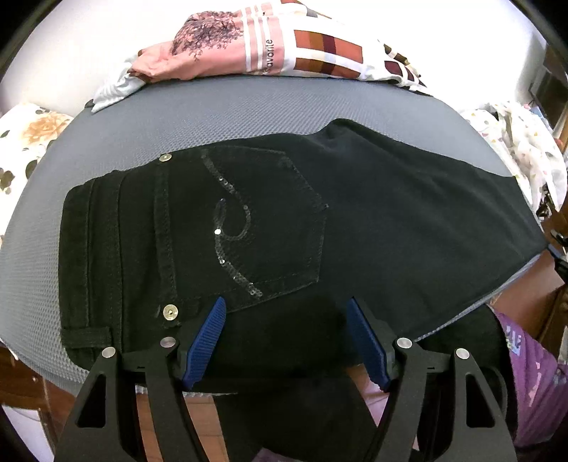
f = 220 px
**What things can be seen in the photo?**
A folded black garment, a patterned cloth in pink, white and brown, other pieces of fabric, a grey padded surface and two blue-tipped gripper fingers are in view.

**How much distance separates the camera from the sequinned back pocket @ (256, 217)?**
Approximately 0.146 m.

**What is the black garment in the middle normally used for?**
Wearing as clothing

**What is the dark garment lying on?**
It is lying on a grey, fabric-covered surface.

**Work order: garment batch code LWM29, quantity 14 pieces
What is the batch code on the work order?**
LWM29

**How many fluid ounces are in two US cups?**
16 fluid ounces

